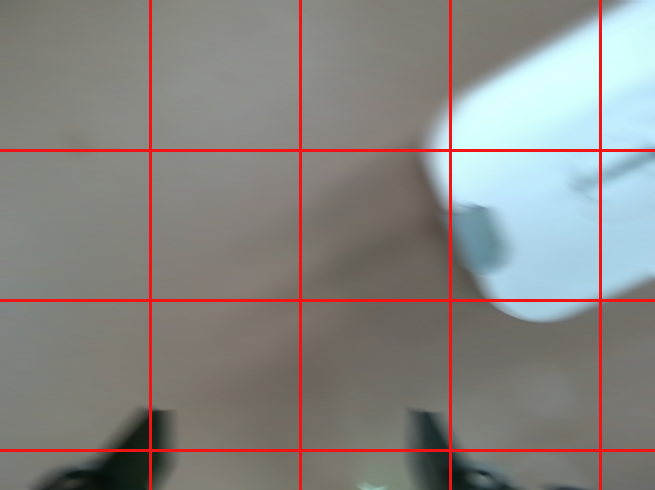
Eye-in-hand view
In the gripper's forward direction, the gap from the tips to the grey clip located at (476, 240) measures 23 cm.
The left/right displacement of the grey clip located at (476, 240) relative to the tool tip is 16 cm to the right.
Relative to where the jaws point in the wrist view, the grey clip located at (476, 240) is 6 cm up.
